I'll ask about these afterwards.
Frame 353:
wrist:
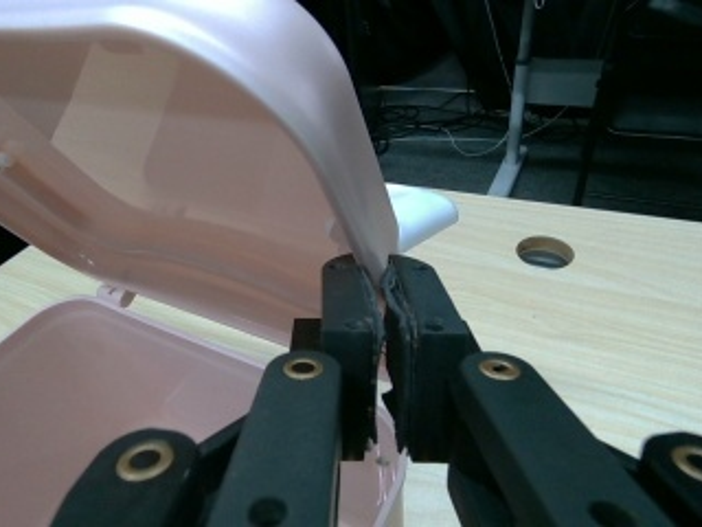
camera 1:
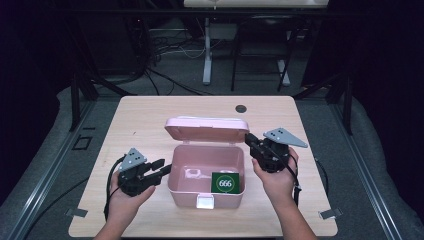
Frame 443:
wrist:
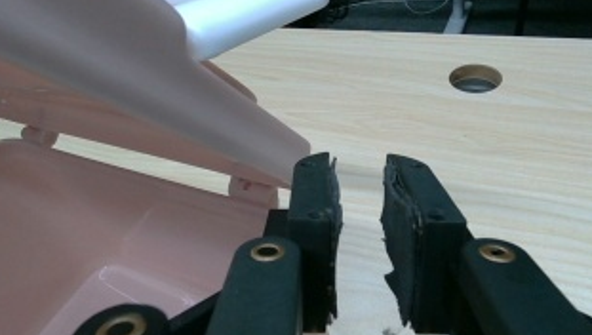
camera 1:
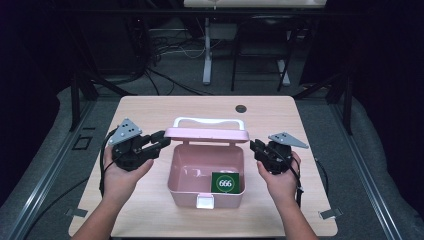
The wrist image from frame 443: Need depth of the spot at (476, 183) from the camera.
30.6 centimetres.
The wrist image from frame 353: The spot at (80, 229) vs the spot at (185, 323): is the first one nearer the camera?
Yes.
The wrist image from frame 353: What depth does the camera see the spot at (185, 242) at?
19.7 centimetres.
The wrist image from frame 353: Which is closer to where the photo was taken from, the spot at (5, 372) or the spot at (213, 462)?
The spot at (213, 462).
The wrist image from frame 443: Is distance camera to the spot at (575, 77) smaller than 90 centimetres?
Yes.
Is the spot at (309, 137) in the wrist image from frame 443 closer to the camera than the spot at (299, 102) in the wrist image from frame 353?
No.
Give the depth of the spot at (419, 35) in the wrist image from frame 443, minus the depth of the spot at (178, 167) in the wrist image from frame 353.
30.5 centimetres.
